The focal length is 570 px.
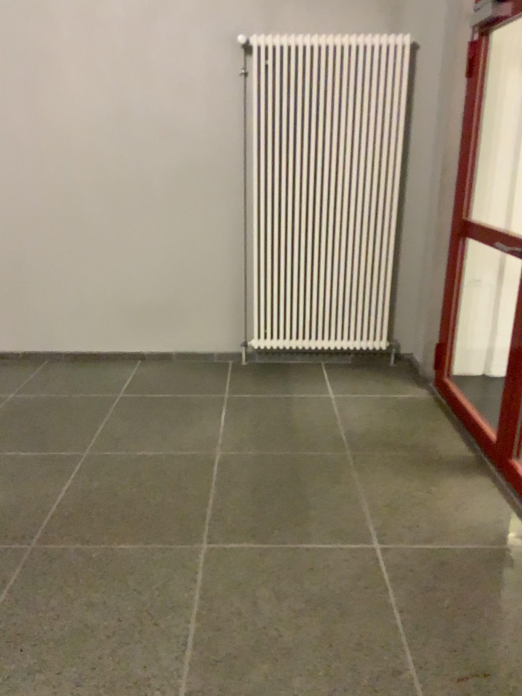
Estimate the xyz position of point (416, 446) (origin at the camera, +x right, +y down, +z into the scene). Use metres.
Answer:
(0.82, 0.55, 2.99)

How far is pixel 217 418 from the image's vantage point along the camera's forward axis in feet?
10.9

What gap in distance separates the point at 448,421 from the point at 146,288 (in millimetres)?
2222

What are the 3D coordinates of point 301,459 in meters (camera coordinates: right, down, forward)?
(0.21, 0.60, 2.87)

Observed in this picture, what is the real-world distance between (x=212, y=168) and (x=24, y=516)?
2458mm

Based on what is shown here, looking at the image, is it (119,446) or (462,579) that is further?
(119,446)

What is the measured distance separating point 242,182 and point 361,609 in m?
2.80

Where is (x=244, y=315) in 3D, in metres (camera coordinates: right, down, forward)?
(-0.11, -0.18, 4.12)

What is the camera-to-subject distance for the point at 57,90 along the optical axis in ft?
12.1

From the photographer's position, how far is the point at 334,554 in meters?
2.18

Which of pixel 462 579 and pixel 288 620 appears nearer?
pixel 288 620

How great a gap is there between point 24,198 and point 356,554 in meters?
3.17

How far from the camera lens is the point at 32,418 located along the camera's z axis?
3.28 meters

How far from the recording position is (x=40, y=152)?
12.5ft

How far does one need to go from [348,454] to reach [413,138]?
2.05m

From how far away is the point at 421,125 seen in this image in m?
3.55

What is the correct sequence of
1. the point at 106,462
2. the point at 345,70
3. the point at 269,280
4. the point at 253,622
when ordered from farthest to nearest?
the point at 269,280, the point at 345,70, the point at 106,462, the point at 253,622

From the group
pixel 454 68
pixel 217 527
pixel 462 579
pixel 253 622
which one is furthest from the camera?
pixel 454 68

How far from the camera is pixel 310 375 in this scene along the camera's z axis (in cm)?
394

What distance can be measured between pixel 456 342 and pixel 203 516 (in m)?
2.28

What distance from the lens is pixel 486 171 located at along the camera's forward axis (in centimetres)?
352

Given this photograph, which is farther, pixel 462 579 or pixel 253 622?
pixel 462 579

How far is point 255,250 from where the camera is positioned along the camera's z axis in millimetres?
3865
